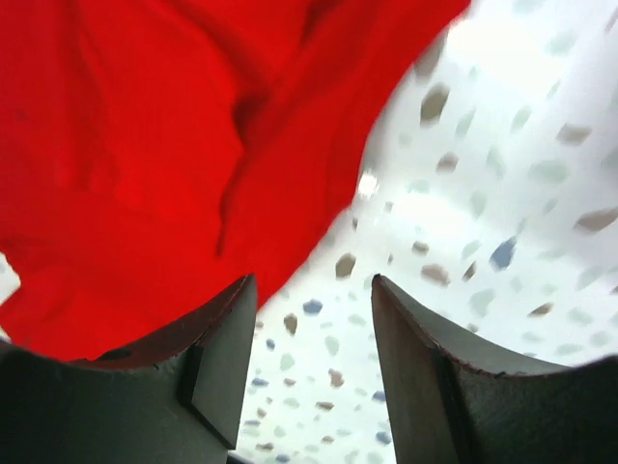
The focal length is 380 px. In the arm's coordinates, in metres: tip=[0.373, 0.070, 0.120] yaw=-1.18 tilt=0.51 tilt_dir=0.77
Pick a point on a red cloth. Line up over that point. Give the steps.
Red cloth: at (183, 137)
Spot straight below the gripper: (348, 204)
Error right in the image ≈ -0.108 m
Error up in the image ≈ 0.039 m
Image right, in the arm's axes = (cos(yaw), sin(yaw)) = (cos(-1.18), sin(-1.18)) = (0.381, -0.925)
Image up, in the arm's axes = (-sin(yaw), cos(yaw)) = (0.925, 0.381)
Move = error right × image right + error up × image up = -0.108 × (0.381, -0.925) + 0.039 × (0.925, 0.381) = (-0.005, 0.115) m
Goal = tip + move = (0.373, 0.070) + (-0.005, 0.115) = (0.368, 0.185) m
Length of the move = √((-0.005)² + 0.115²) = 0.115 m
Lined up before the move (within 0.02 m)? 0.115 ≥ 0.02, so no
